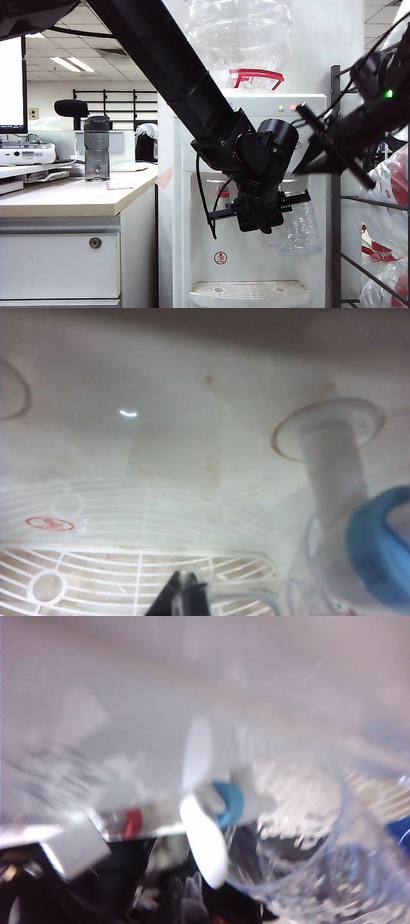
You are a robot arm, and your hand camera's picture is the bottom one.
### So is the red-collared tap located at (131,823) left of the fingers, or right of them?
left

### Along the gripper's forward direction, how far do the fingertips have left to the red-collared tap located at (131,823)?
about 10.2cm

